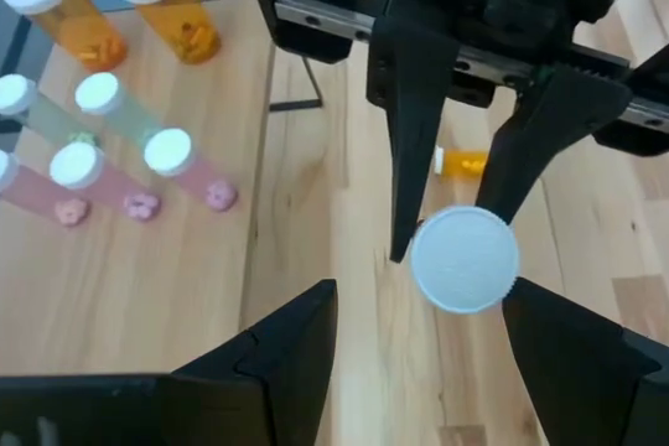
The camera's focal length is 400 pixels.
If the robot moves its gripper to the left, does the gripper head toward the pink bottle at (14, 181)? Answer: yes
Farther from the gripper's fingertips: the white cap at (466, 252) or the small orange bottle at (176, 17)? Answer: the small orange bottle
To get the small orange bottle at (176, 17) onto the pink bottle at (14, 181), is the required image direction down or up? Answer: down
Imagine the robot picked up the white cap at (466, 252) and placed it at the pink bottle at (14, 181). Would it have moved the object closer to the camera or farther from the camera? Answer: farther
